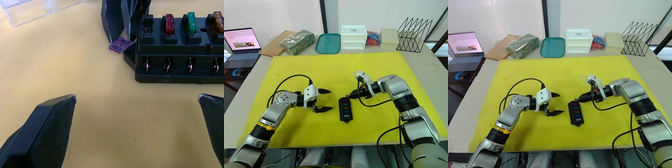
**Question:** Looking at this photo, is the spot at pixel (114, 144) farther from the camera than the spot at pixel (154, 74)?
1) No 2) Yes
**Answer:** 1)

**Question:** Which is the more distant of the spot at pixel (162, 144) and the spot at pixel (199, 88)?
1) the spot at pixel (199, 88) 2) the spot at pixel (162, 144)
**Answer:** 1)

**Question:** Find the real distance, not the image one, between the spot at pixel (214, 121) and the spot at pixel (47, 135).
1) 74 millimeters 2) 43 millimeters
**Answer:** 1)

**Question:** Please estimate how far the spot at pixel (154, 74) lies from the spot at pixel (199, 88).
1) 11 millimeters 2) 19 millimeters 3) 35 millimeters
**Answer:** 3)

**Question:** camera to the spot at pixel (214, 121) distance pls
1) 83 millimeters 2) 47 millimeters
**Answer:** 1)

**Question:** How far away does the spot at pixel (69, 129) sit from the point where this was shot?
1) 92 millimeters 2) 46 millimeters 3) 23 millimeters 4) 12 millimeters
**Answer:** 1)

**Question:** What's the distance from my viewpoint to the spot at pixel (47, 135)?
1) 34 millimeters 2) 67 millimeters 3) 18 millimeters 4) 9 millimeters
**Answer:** 2)

